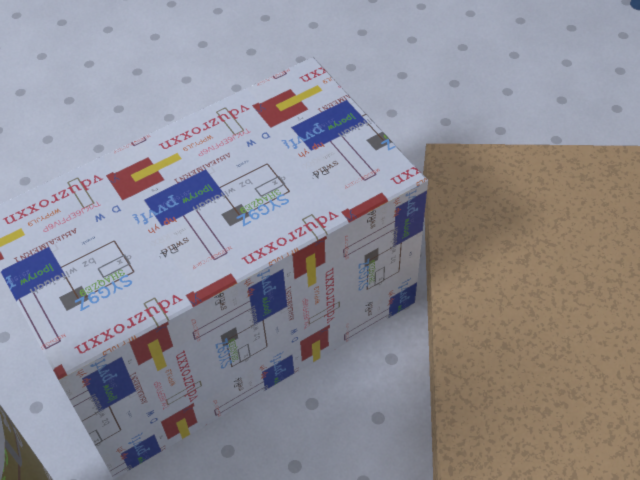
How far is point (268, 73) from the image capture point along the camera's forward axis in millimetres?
440

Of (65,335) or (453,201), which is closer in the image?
(65,335)

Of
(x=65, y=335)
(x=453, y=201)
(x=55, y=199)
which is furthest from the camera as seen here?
(x=453, y=201)

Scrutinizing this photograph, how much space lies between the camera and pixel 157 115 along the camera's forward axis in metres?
0.426

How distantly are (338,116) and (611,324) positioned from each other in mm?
123

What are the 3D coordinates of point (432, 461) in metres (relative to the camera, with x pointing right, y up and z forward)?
(0.039, -0.078, 0.327)

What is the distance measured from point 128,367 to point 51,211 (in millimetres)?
58

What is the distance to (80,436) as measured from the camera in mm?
336

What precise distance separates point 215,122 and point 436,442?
0.430 ft

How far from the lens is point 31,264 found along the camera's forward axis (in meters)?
0.286

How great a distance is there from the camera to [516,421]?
31.2 cm

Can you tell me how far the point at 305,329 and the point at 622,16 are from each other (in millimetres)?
245

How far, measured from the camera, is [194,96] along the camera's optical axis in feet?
1.418

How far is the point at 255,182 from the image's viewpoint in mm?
302

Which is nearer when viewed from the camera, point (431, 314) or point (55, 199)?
point (55, 199)

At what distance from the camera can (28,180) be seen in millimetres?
406

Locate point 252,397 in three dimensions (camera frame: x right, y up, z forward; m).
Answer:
(-0.025, -0.058, 0.341)

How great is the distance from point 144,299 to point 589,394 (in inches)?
6.04

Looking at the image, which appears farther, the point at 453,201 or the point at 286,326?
the point at 453,201

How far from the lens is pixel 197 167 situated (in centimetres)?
30.6

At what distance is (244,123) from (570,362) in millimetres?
140

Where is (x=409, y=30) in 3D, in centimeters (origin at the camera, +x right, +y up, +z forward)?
(4.4, 10.2, 45.4)

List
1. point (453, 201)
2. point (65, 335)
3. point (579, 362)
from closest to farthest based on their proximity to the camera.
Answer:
point (65, 335)
point (579, 362)
point (453, 201)
